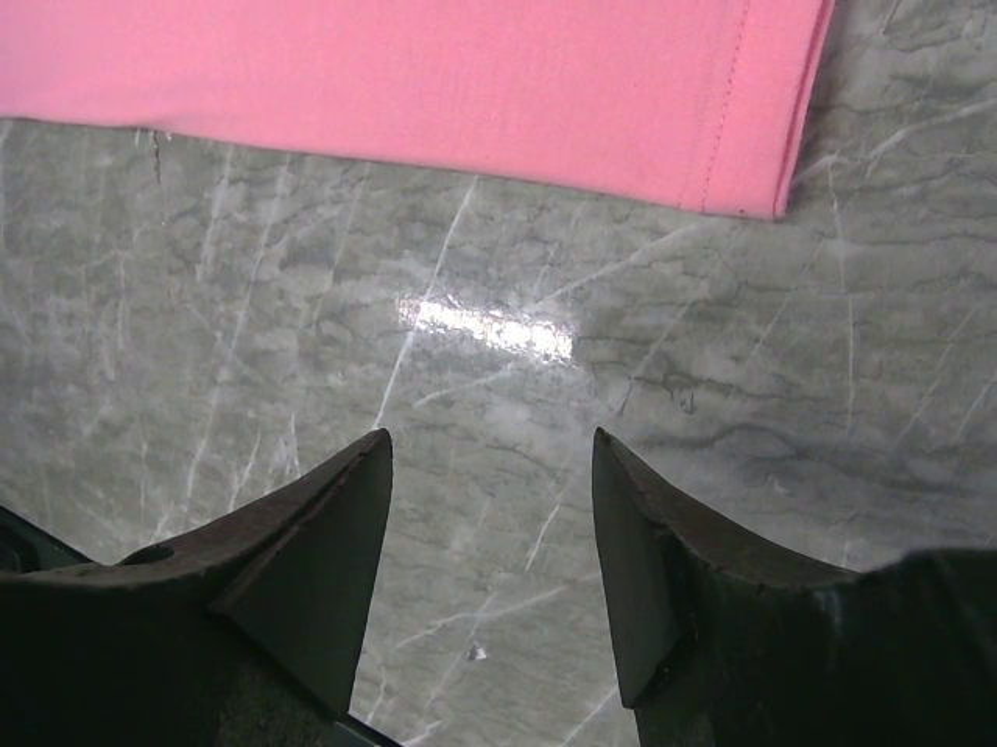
The TCP must translate sideways to align with the pink cloth at <670, 101>, by 4.6 cm right.
To be level with the pink cloth at <670, 101>, the gripper must still advance 7.1 cm.
